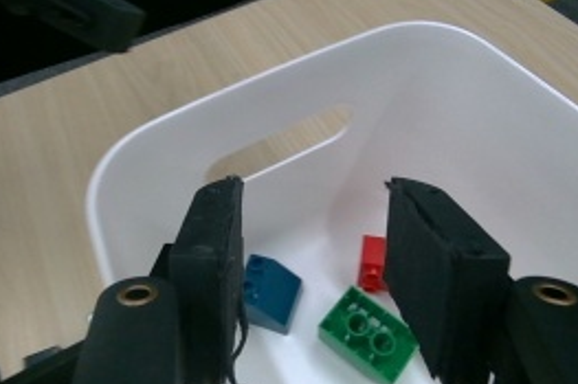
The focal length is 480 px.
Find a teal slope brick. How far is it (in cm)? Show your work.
Position in the image: (363, 332)
Endpoints: (333, 310), (405, 364)
Apparent size = √((405 - 333)² + (364 - 310)²) = 90 px
Real size ≈ 4.7 cm
Distance = focal length × real size / apparent size = 480 × 4.7 / 90 = 25.1 cm
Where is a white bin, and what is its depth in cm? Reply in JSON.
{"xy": [460, 123], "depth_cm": 23.8}
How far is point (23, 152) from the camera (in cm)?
38.8
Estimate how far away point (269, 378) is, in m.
0.268
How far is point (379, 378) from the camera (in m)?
0.253
